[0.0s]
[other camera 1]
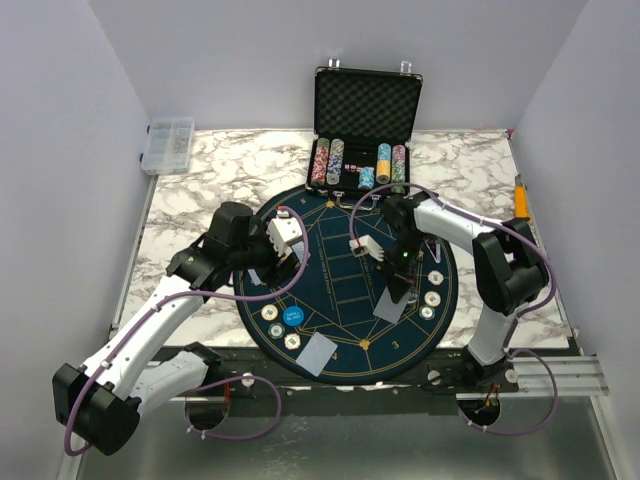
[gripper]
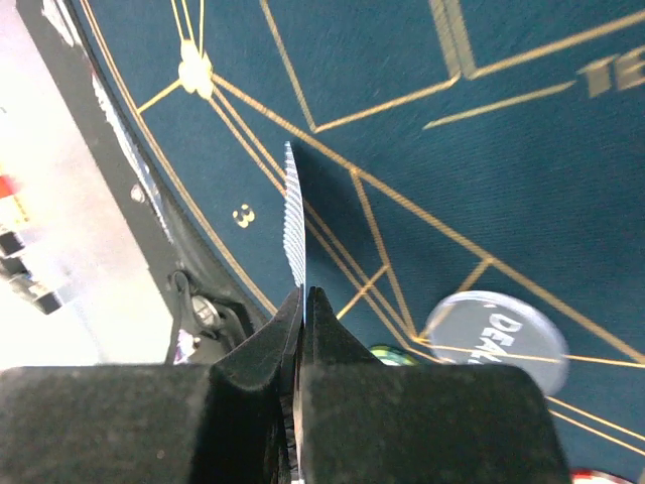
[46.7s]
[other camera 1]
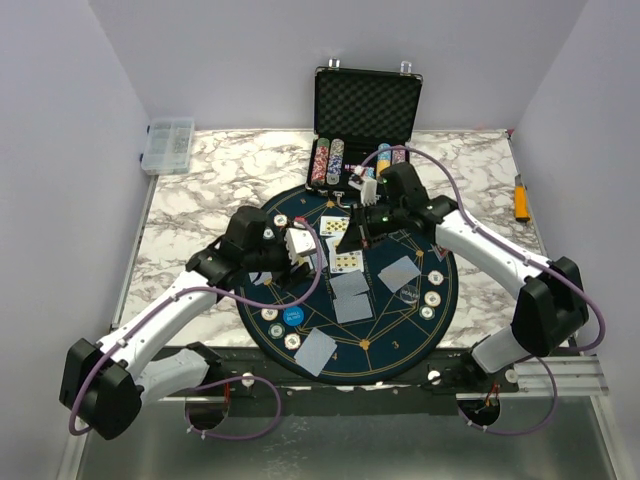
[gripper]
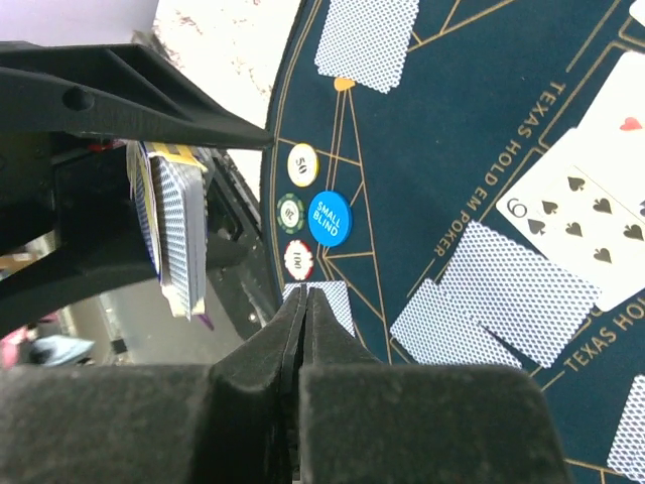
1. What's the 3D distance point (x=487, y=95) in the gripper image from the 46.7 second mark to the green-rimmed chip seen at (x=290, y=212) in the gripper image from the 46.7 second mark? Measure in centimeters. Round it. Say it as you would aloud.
twenty-one centimetres
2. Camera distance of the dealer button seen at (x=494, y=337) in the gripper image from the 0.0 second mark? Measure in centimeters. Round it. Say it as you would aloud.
fifteen centimetres
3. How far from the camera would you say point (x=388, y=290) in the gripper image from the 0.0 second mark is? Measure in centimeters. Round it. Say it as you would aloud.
eighteen centimetres
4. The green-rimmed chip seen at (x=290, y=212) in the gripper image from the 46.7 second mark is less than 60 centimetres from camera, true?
yep
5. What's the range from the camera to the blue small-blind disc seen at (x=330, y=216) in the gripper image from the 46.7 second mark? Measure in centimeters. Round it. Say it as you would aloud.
thirty-six centimetres
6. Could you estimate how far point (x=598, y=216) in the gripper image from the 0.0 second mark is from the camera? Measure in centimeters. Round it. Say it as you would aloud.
eleven centimetres
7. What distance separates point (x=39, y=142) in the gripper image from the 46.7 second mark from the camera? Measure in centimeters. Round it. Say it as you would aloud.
sixteen centimetres
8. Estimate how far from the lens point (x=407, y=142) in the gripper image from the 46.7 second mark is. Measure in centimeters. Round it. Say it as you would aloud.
thirty centimetres
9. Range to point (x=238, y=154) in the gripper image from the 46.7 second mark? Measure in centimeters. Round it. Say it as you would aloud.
forty-six centimetres
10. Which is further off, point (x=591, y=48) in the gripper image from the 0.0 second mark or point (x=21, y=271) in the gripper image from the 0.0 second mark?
point (x=21, y=271) in the gripper image from the 0.0 second mark
